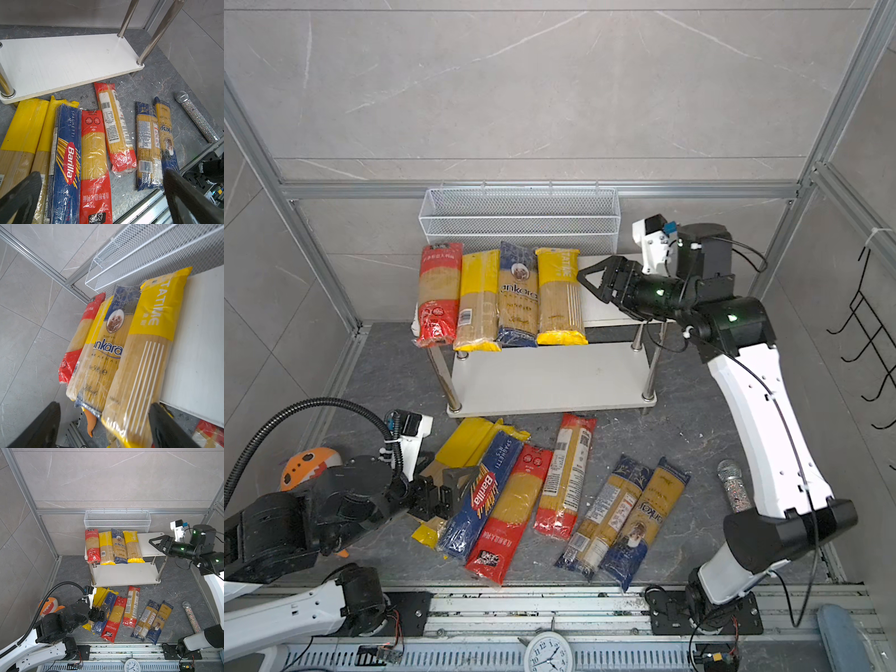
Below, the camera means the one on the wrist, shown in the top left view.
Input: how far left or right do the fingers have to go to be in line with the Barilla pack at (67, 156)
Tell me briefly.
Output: 0.078m to the left, more or less.
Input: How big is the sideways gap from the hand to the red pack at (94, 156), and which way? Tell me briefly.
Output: From here, 0.019m to the left.
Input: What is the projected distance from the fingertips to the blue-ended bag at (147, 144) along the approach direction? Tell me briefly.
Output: 0.244m ahead.
